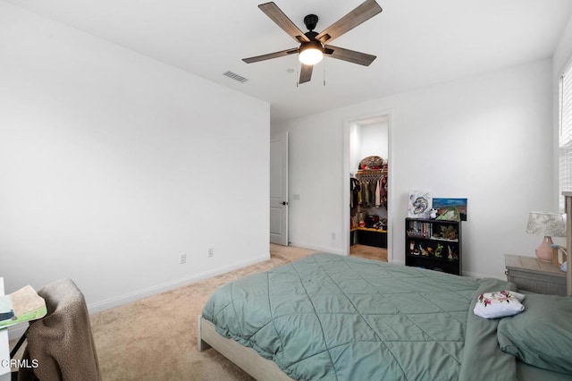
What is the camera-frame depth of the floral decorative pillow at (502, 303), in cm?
126.5
